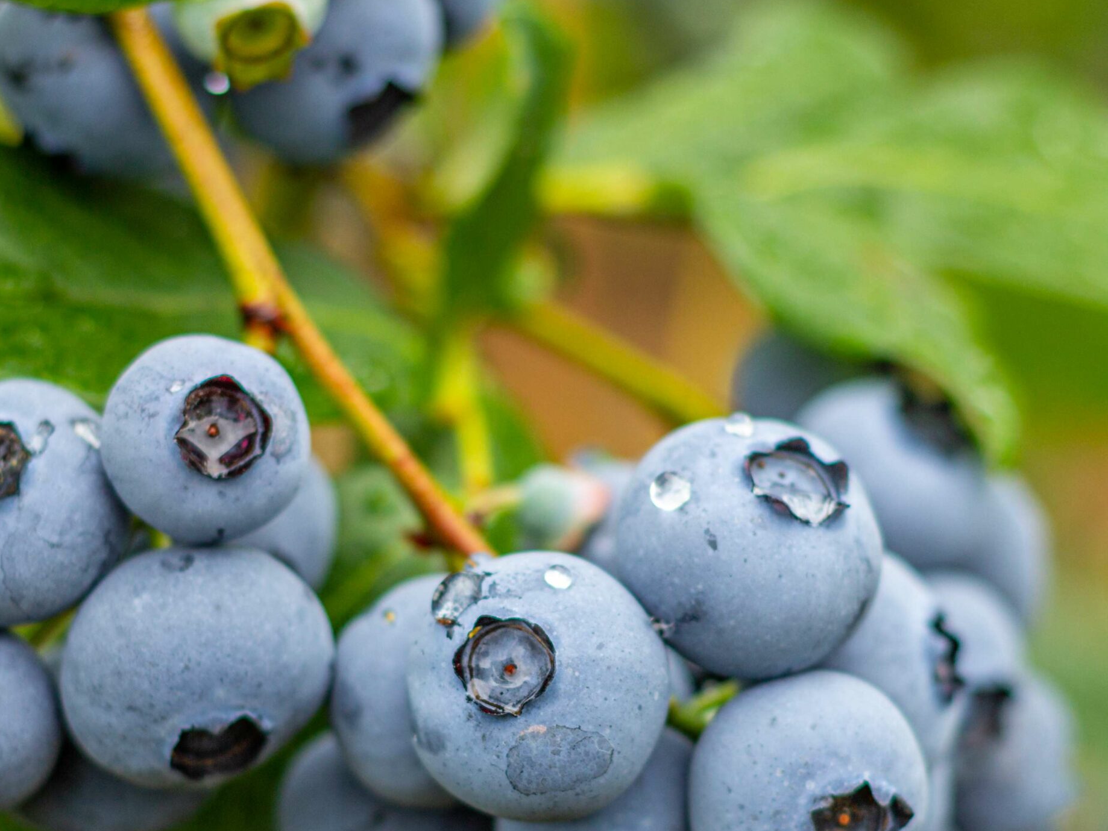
A gripper closing on the ripe blue berry at [193, 664] needs an opening of about 0.017 metres.
To grasp the blueberry at [536, 688], the gripper must open about 0.016 metres.
The depth at the ripe blue berry at [193, 664] is 0.131 metres.
